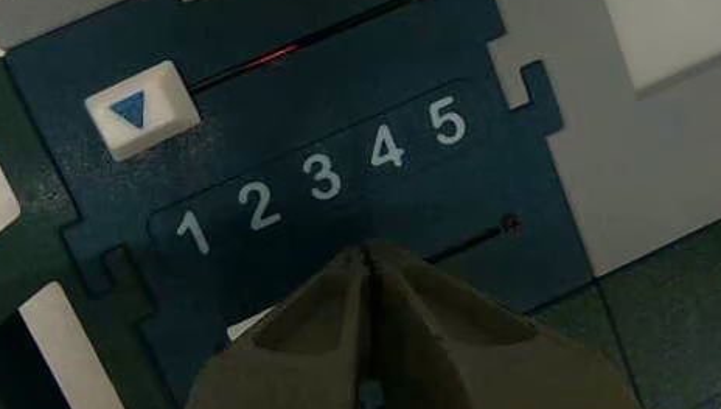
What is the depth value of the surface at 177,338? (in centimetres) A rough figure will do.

14 centimetres

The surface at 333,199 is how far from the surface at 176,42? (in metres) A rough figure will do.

0.05 metres

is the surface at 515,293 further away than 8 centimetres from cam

yes

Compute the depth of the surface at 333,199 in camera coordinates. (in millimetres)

145 millimetres

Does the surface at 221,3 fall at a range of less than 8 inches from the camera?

yes

